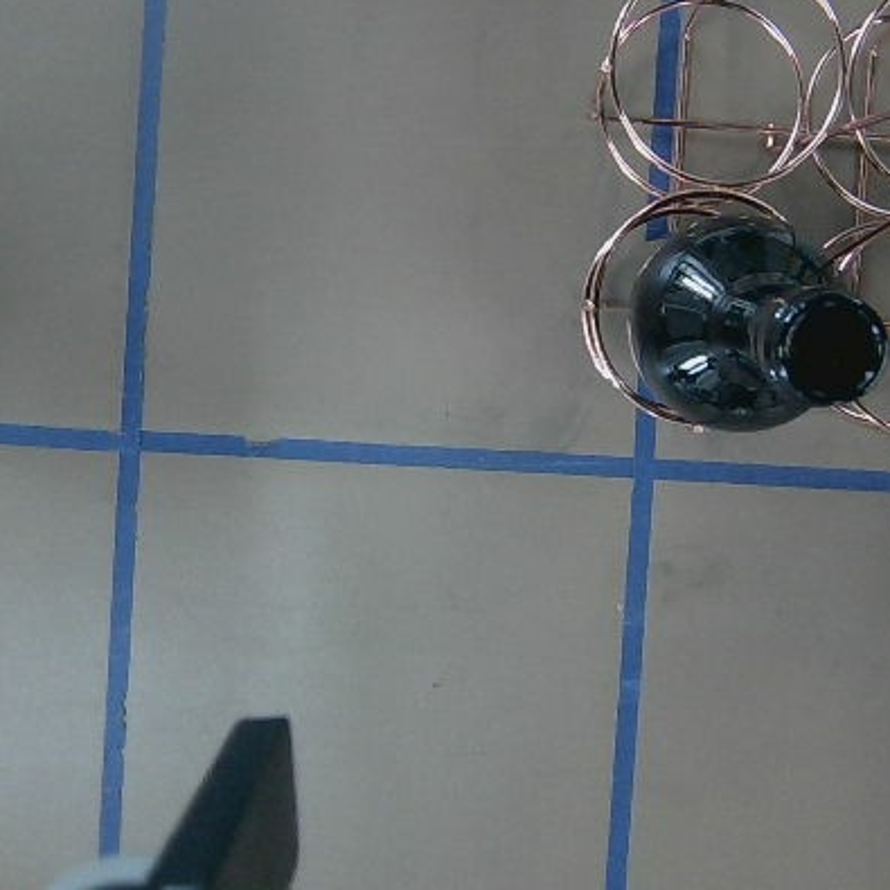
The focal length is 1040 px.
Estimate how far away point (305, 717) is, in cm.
49.7
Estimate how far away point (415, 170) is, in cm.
49.0
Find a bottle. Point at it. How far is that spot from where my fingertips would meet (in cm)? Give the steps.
Where the fingertips would meet: at (606, 734), depth ≈ 16.0 cm
Bottle: at (751, 339), depth ≈ 26.6 cm
Ahead = object depth − fingertip depth = 26.6 − 16.0 = 10.6 cm
Right of the fingertips ≈ 4.4 cm
Down from the fingertips ≈ -6.1 cm
Distance = √(ahead² + right² + down²) = √(10.6² + 4.4² + (-6.1)²) = 13.0 cm
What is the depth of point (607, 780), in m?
0.498
